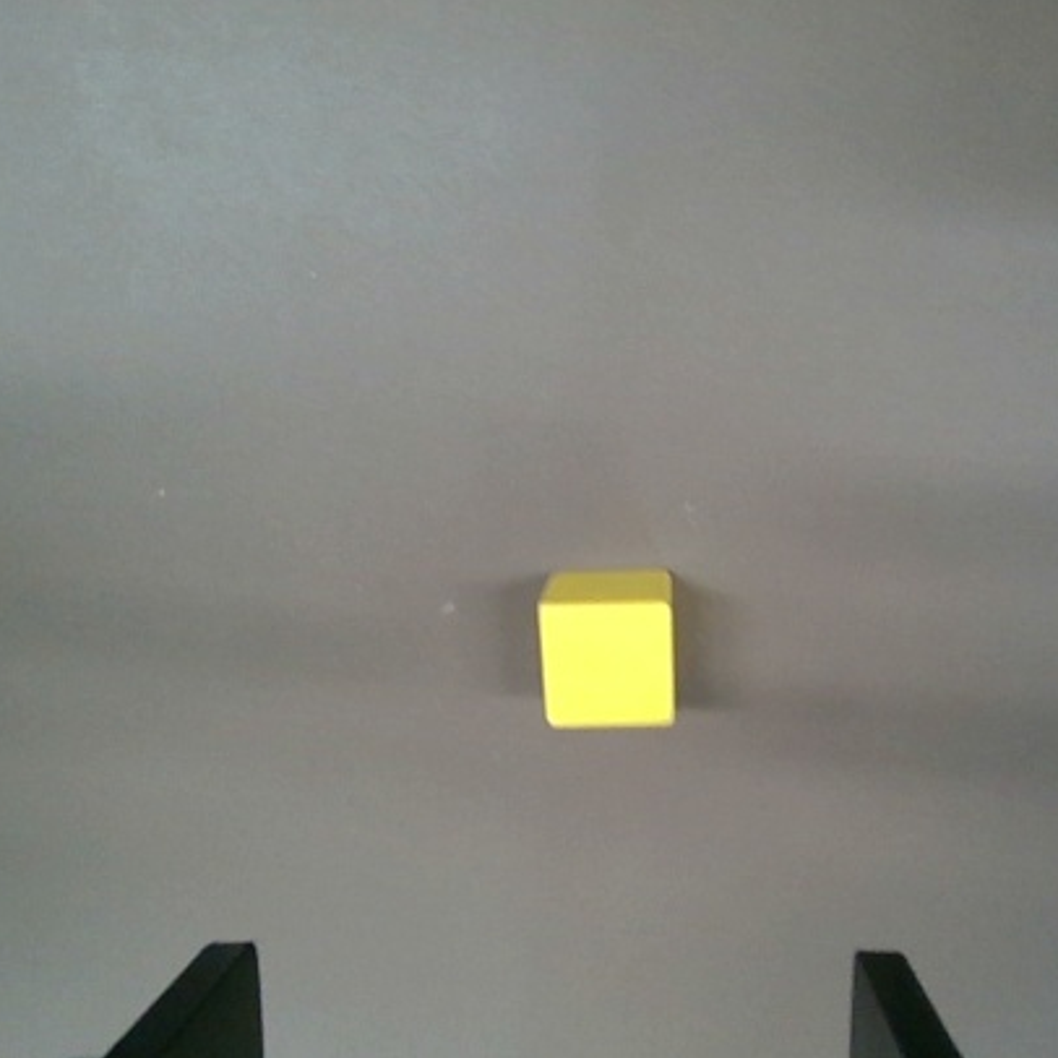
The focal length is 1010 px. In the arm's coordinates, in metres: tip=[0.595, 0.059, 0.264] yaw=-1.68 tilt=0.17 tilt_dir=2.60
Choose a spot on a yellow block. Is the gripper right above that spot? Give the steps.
Yellow block: at (605, 618)
Spot straight below the gripper: (641, 605)
Gap right in the picture ≈ -0.013 m
Gap up in the picture ≈ -0.006 m
Picture right, in the arm's axes = (cos(yaw), sin(yaw)) = (cos(-1.68), sin(-1.68)) = (-0.109, -0.994)
Picture up, in the arm's axes = (-sin(yaw), cos(yaw)) = (0.994, -0.109)
Move = gap right × picture right + gap up × picture up = -0.013 × (-0.109, -0.994) + (-0.006) × (0.994, -0.109) = (-0.005, 0.014) m
New position = tip + move = (0.595, 0.059) + (-0.005, 0.014) = (0.590, 0.073) m
Length of the move = √((-0.005)² + 0.014²) = 0.015 m
Lined up (within 0.02 m)? 0.015 < 0.02, so yes
